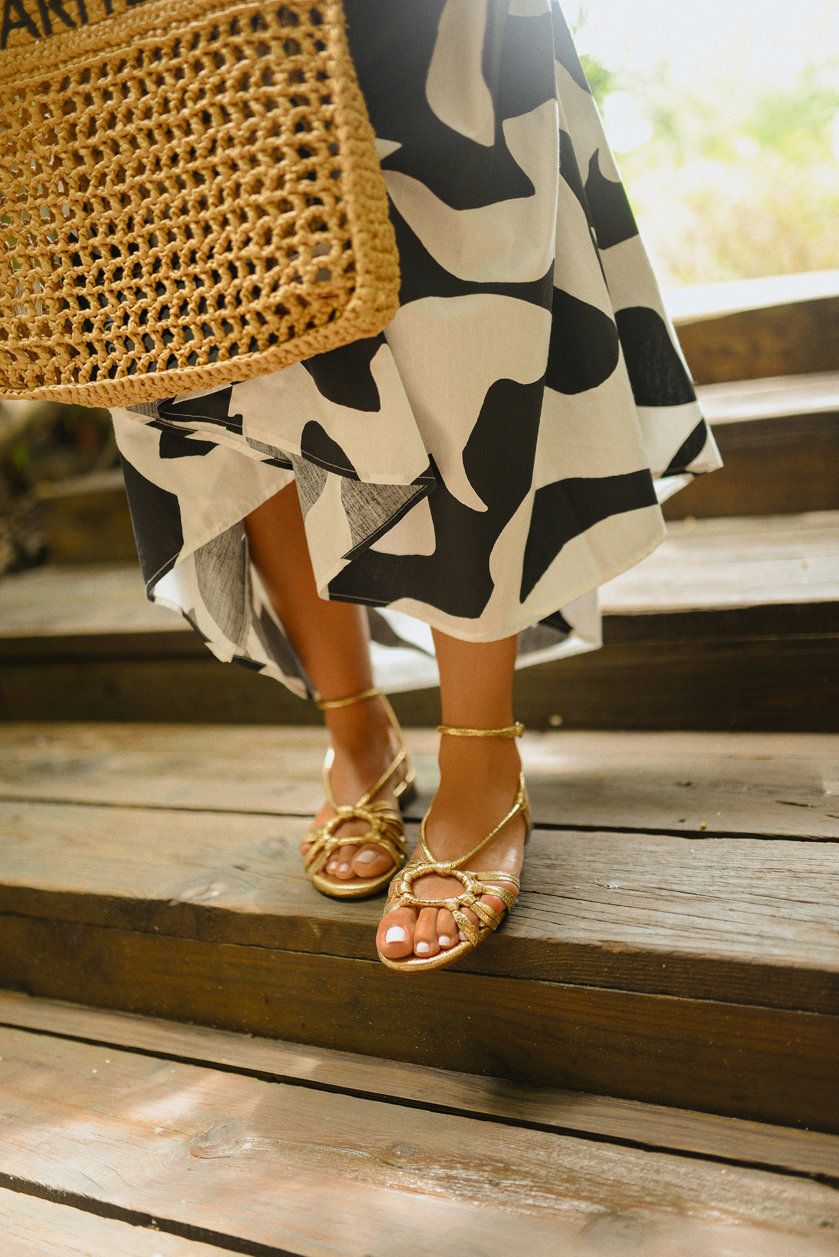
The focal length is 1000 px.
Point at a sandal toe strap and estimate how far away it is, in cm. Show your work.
Position in the image: (456, 900)
Edges: (391, 887), (513, 904)
Size in pixels = √((513 - 391)² + (904 - 887)²) = 123 px
True size ≈ 8.4 cm
Depth = focal length × true size / size in pixels = 1000 × 8.4 / 123 = 68.3 cm
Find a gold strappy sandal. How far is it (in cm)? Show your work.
Position in the image: (465, 876)
Edges: (427, 967), (518, 723)
Size in pixels = √((518 - 427)² + (967 - 723)²) = 260 px
True size ≈ 17.6 cm
Depth = focal length × true size / size in pixels = 1000 × 17.6 / 260 = 67.7 cm
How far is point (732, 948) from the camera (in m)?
0.625
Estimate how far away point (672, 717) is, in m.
0.932
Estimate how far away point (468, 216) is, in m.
0.607
